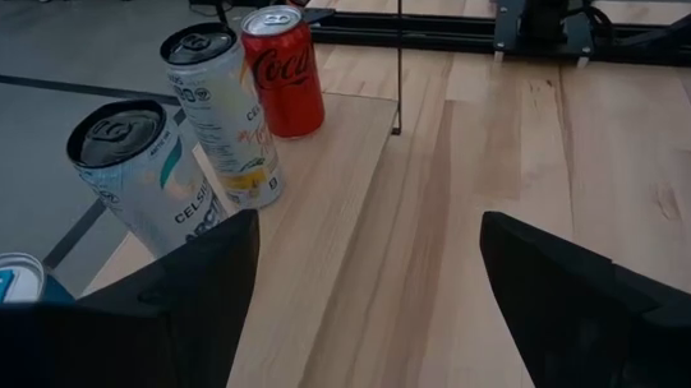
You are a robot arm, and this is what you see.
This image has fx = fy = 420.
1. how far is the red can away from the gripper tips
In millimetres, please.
The separation between the fingertips and the red can measures 290 mm.
